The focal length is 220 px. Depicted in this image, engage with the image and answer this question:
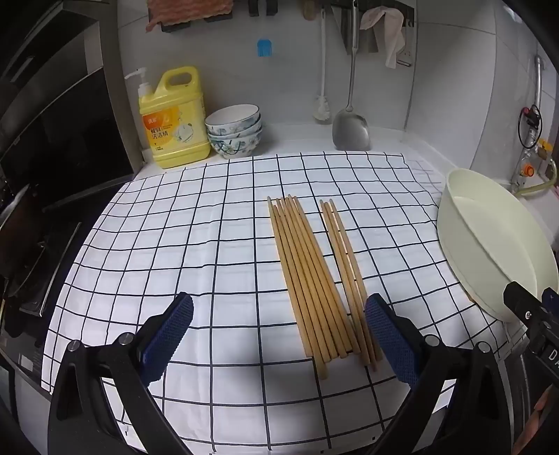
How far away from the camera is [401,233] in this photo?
0.273 m

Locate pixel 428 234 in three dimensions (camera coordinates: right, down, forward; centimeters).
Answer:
(22.5, 0.1, 26.9)

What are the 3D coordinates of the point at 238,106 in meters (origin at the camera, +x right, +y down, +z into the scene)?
(-0.093, -0.284, 0.411)

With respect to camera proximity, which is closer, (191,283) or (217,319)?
(217,319)

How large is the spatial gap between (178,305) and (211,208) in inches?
9.78

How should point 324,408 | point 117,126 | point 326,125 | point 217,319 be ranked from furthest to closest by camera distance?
point 326,125 → point 117,126 → point 217,319 → point 324,408

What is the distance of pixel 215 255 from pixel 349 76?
49.7 cm

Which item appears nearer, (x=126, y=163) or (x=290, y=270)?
(x=290, y=270)

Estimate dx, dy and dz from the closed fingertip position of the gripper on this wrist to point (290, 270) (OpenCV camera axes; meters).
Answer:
(0.013, 0.006, 0.105)

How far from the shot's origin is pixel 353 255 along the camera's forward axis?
247 millimetres

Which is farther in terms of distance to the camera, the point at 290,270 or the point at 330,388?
the point at 290,270

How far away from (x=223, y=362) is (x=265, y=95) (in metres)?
0.508

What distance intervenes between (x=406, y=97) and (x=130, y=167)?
0.754 metres

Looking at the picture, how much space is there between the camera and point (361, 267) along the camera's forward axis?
0.238m

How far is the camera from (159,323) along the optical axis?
7.5 centimetres

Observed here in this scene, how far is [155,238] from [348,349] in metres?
0.285

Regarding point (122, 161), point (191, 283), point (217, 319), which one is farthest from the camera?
point (122, 161)

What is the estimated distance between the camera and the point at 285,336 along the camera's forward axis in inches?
7.30

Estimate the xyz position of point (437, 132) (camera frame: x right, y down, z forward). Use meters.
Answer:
(0.401, -0.259, 0.391)

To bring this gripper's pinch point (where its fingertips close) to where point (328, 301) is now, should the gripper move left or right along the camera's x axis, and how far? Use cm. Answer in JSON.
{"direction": "right", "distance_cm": 4.9}

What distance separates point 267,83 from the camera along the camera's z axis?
1.316 ft

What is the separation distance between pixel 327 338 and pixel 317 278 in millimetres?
68

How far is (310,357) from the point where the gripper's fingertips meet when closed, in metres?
0.090

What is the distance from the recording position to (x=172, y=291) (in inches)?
8.59

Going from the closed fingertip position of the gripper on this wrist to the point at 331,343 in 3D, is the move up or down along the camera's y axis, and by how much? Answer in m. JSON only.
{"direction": "down", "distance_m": 0.066}

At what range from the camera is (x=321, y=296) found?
210mm

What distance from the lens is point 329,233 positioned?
27.3 centimetres
